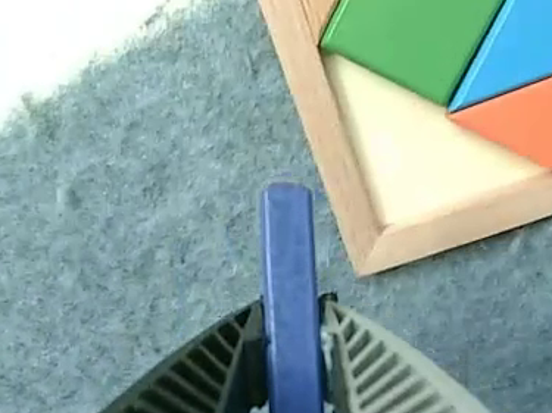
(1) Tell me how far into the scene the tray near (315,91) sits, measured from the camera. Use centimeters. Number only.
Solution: 17.2
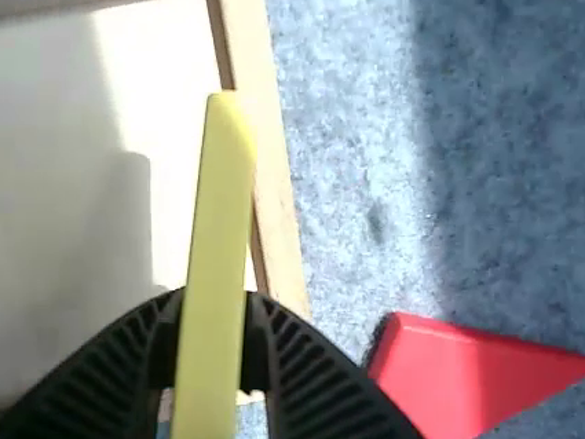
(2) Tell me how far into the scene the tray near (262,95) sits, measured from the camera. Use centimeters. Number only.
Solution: 15.0
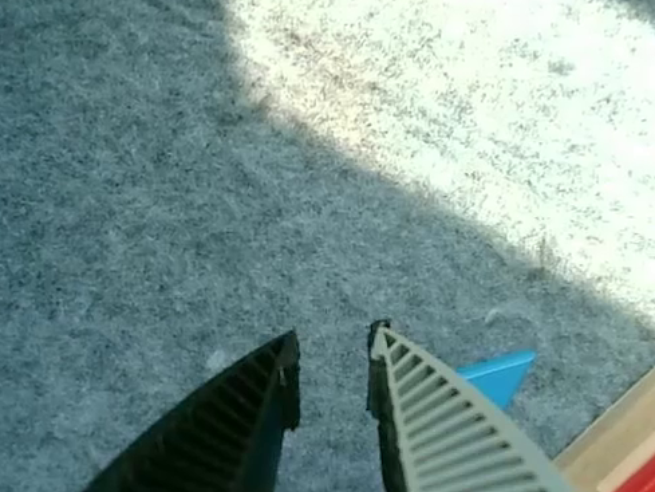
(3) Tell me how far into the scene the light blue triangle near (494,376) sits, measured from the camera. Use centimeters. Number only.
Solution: 17.2
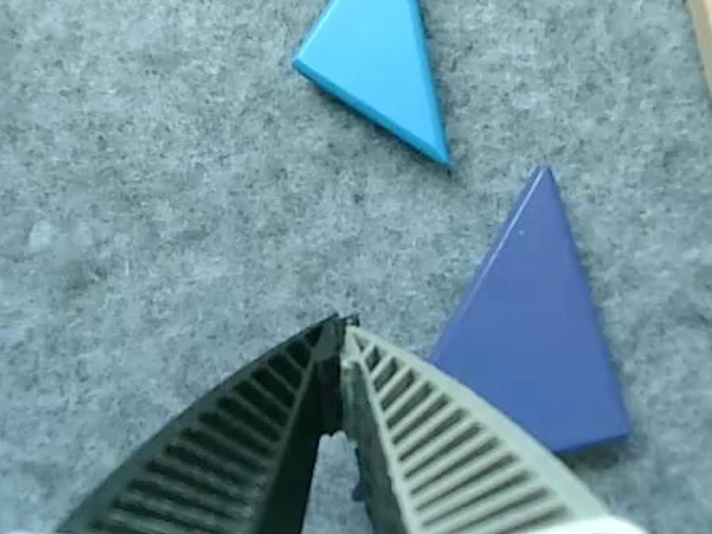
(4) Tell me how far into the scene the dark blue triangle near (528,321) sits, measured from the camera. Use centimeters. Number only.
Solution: 12.0
